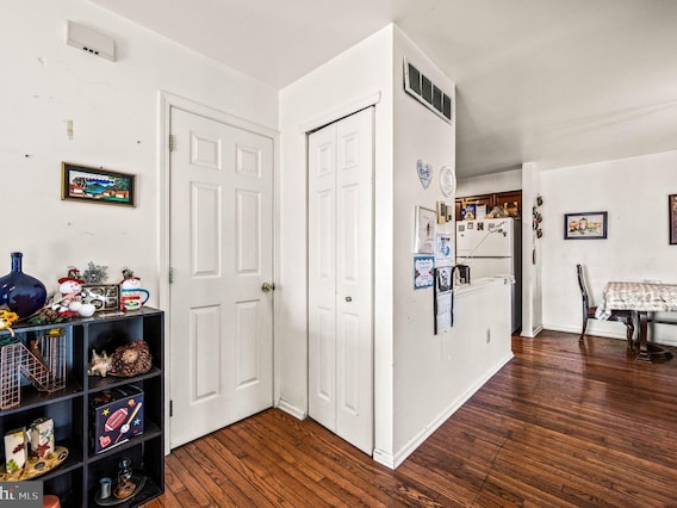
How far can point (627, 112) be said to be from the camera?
3.02 m

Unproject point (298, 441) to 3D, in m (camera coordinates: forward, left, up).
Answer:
(2.10, 0.25, -1.19)

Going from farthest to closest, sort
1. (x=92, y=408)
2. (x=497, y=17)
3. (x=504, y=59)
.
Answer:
(x=504, y=59)
(x=497, y=17)
(x=92, y=408)

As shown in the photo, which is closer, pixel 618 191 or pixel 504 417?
pixel 504 417

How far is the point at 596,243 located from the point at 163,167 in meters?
5.53

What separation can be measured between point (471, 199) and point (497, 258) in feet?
4.17

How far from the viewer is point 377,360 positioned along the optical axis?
195 centimetres

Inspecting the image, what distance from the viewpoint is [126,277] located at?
1.75m

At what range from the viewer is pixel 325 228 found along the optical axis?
2.27m

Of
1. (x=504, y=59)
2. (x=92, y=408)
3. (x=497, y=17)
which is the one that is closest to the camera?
(x=92, y=408)

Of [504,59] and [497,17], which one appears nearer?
[497,17]

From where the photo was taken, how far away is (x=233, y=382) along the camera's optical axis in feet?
7.51

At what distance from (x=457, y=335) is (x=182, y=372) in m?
1.97

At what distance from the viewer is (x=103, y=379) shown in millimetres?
1558

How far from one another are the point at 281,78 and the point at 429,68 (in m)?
1.05

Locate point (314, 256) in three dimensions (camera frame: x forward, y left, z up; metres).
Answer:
(2.36, 0.17, -0.02)

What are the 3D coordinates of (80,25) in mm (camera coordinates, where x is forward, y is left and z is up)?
(1663, 1288, 1140)

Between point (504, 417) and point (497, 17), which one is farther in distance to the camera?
point (504, 417)

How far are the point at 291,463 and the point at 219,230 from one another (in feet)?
4.85

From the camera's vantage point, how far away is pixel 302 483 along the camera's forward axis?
5.64 feet

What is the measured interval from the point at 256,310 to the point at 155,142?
4.14 ft

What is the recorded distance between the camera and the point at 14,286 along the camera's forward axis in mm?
1309

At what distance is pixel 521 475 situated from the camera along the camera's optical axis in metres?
1.78
